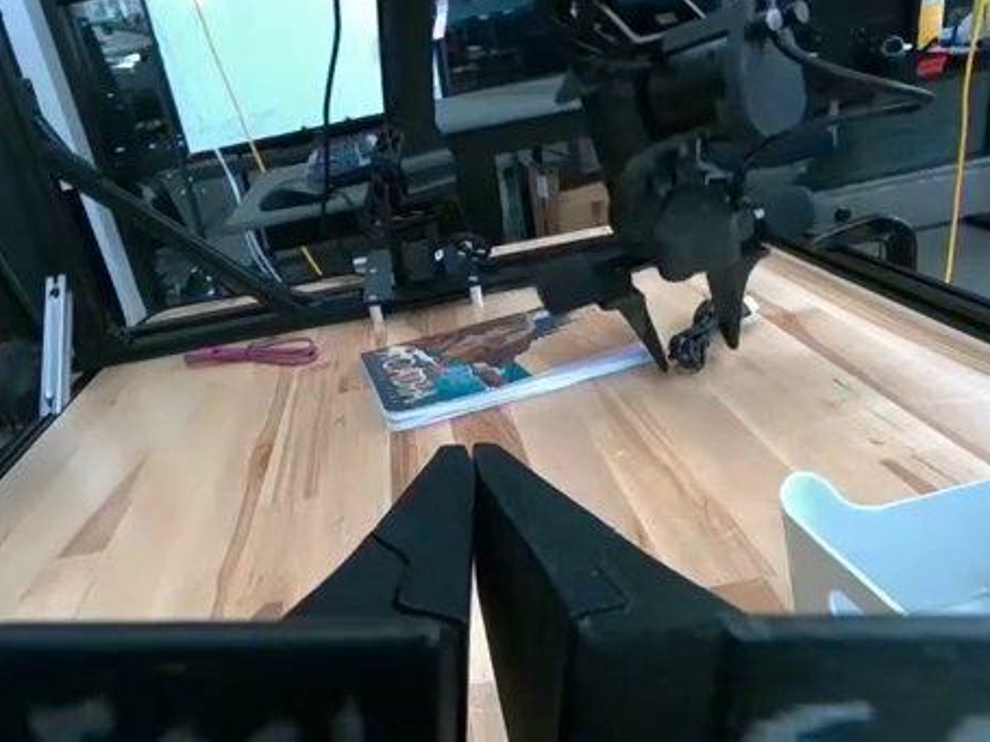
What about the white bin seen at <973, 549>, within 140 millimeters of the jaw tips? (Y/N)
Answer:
N
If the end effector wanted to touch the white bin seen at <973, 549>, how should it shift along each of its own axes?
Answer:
208 millimeters to the right, 112 millimeters down, 131 millimeters forward
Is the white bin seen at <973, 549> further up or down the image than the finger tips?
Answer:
down
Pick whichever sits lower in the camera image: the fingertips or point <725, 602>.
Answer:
point <725, 602>
